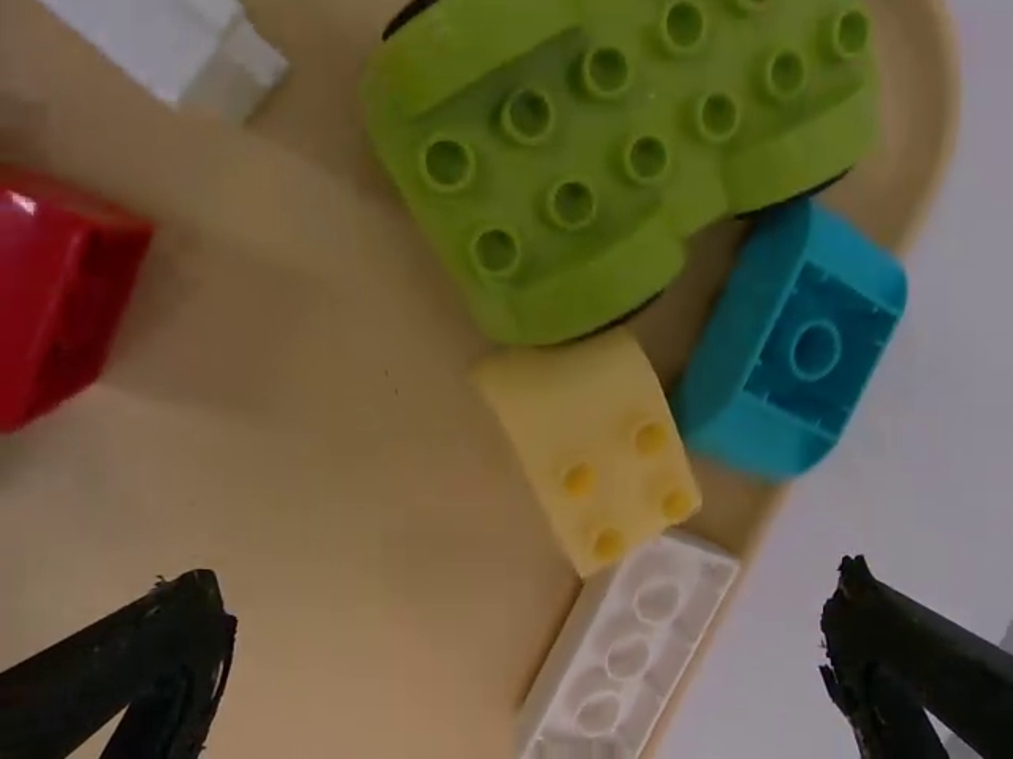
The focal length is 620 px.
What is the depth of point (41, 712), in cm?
6.0
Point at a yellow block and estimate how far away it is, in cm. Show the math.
Pixel: (589, 441)
Opposite edges: (524, 474), (665, 399)
Size in the image = √((665 - 524)² + (474 - 399)²) = 160 px
True size ≈ 3.2 cm
Depth = focal length · true size / size in the image = 620 · 3.2 / 160 = 12.4 cm
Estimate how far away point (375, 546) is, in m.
0.136
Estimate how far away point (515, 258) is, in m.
0.106
